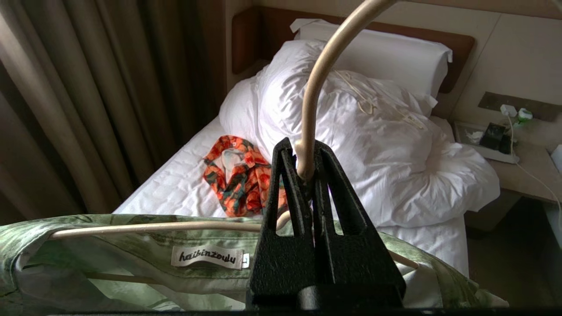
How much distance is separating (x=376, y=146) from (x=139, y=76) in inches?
56.74

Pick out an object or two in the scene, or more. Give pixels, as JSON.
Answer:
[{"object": "hanger", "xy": [316, 87]}]

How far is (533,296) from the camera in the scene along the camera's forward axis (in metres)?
1.464

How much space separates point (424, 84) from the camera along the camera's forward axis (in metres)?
1.232

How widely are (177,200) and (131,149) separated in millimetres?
853

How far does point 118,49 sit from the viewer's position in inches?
58.99

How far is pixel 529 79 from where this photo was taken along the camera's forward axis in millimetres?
1332

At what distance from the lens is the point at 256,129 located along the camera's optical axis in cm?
115.1

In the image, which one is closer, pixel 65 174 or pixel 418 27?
pixel 418 27

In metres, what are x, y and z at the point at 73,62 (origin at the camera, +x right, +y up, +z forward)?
(-0.979, 0.456, 1.312)

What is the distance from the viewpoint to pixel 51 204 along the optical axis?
1.516m

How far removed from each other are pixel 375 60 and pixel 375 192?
0.637 m

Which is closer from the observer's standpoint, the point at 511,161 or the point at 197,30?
the point at 511,161

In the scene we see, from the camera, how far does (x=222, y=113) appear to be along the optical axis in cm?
136.5

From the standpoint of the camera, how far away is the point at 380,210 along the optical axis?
918mm

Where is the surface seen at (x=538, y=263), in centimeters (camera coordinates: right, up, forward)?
(140.0, -56.9, 152.1)

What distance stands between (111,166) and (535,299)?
2403mm

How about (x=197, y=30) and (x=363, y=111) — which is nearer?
(x=363, y=111)
